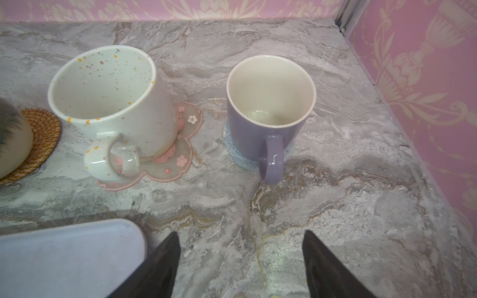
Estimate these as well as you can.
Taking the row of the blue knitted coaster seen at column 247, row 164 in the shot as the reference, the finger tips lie below it.
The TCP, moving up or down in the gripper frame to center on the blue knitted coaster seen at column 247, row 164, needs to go 3.0 cm down.
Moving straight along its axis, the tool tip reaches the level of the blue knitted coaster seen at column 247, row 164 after 12.5 cm.
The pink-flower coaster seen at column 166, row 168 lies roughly 15.5 cm from the fingertips.
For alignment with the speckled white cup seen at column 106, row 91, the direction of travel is left.
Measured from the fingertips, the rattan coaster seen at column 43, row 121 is 32.2 cm away.
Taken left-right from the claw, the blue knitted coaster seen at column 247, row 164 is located 1.0 cm right.
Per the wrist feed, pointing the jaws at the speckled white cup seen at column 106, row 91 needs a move up.
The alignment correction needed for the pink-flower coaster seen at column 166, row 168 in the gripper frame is 9.5 cm left and 3.2 cm down.
